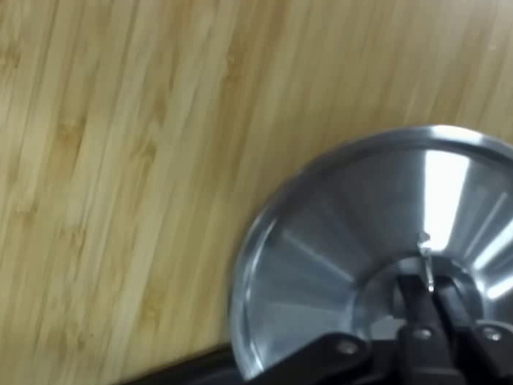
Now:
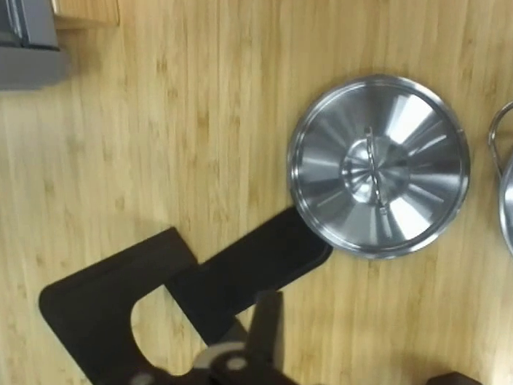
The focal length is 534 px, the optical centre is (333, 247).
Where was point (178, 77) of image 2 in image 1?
[29, 29]
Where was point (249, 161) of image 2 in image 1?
[156, 241]
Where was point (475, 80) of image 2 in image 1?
out of view
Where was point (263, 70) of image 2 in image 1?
[232, 65]
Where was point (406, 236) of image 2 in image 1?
out of view
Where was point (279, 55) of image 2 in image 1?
[274, 44]
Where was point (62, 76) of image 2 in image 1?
out of view
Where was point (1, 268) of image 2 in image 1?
out of view
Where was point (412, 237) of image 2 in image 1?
out of view
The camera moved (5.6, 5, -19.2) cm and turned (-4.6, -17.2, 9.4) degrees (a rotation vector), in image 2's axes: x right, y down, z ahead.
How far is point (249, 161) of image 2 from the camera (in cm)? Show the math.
Same point in image 1: (156, 241)
Lens distortion: small
With the camera's turn undone = (156, 241) rotated by (4.6, 17.2, -9.4) degrees = (319, 214)
Disparity in x = 319 - 249 = 70 px
Pixels from centre = 319 - 333 = -14 px
Depth = (focal length * move right - pixels from centre * move ahead) / disparity = (534 * 5.6 - (-14) * (-19.2)) / 70 = (2990.4 - 268.8) / 70 = 2721.6 / 70 = 38.9 cm
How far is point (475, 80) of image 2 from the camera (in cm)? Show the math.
Same point in image 1: out of view, so can't triangulate
Depth by eye ≈ 33.0 cm
